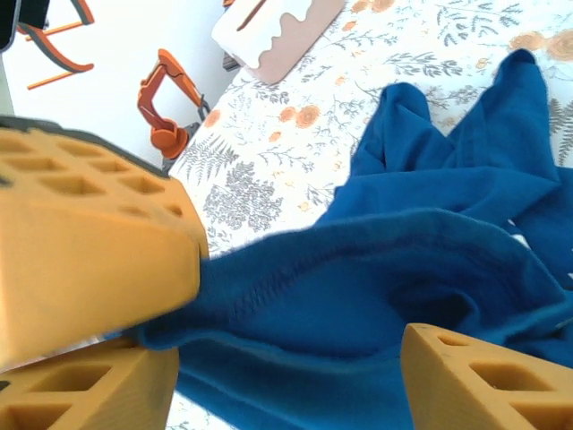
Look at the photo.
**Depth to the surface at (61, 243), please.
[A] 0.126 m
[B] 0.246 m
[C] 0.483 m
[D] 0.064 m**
D

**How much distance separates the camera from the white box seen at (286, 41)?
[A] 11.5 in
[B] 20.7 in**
B

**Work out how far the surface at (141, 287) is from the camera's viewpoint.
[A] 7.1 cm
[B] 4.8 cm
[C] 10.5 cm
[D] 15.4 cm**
A

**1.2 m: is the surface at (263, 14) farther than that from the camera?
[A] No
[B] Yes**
A

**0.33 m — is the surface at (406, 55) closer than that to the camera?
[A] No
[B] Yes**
A

